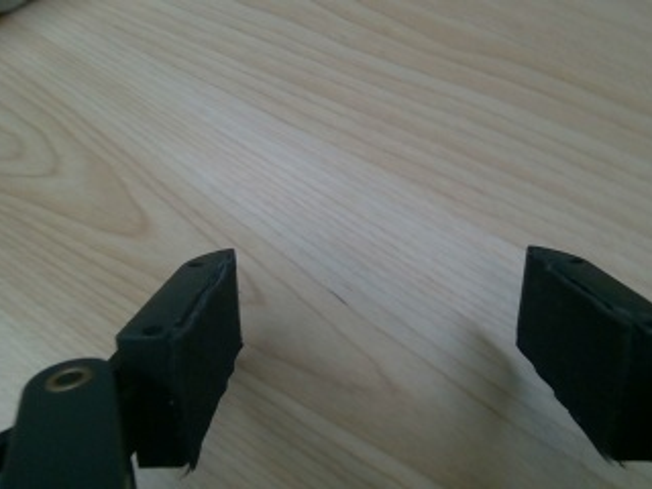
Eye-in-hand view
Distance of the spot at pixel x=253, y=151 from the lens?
approx. 14.1 cm
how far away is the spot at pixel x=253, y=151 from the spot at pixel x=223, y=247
approx. 3.5 cm
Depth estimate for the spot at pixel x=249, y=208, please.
approx. 13.1 cm
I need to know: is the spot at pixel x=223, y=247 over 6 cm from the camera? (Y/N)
Y
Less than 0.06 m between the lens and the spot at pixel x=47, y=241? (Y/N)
N
